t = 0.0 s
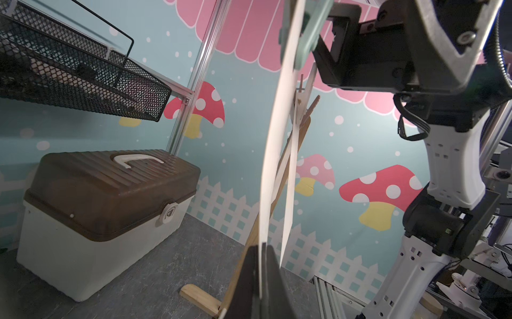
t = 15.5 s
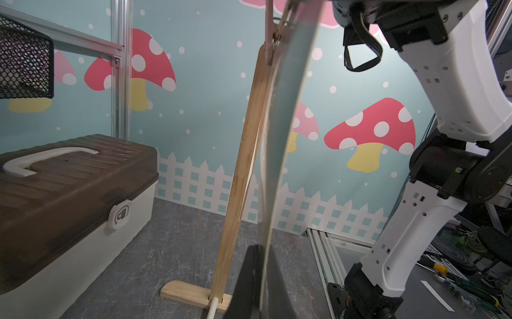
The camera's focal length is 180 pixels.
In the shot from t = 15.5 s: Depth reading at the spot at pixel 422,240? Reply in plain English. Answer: The distance between the lens and the spot at pixel 422,240 is 29.8 cm.
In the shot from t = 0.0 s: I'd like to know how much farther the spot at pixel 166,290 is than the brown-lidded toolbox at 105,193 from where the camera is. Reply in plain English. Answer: Along the optical axis, the spot at pixel 166,290 is offset behind the brown-lidded toolbox at 105,193 by 10.9 cm.
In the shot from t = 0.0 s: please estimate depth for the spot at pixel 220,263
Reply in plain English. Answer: The depth of the spot at pixel 220,263 is 55.7 cm.
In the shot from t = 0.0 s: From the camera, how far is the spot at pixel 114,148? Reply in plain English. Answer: The spot at pixel 114,148 sits 53.7 cm from the camera.
